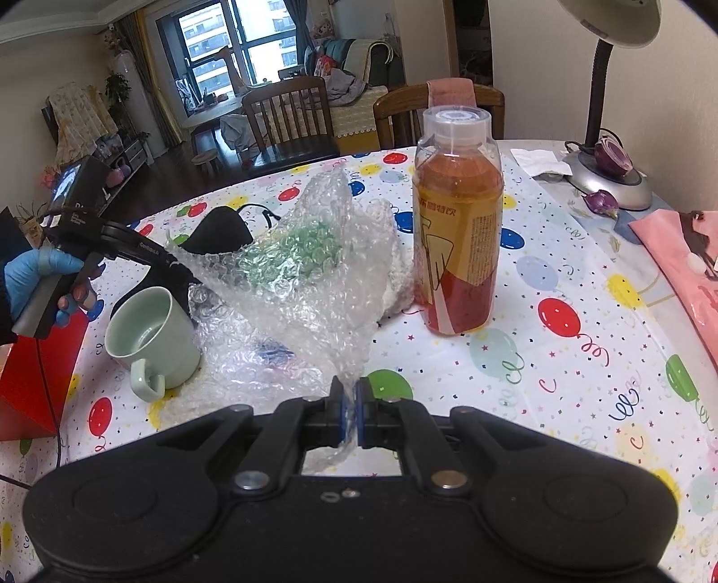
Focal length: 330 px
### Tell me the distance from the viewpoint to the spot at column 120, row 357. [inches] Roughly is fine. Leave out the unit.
9

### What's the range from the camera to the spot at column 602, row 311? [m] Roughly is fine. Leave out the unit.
0.27

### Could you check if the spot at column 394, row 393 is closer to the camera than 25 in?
yep

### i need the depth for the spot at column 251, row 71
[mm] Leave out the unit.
3728

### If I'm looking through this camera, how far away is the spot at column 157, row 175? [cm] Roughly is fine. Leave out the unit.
317

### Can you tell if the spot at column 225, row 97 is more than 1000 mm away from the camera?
yep

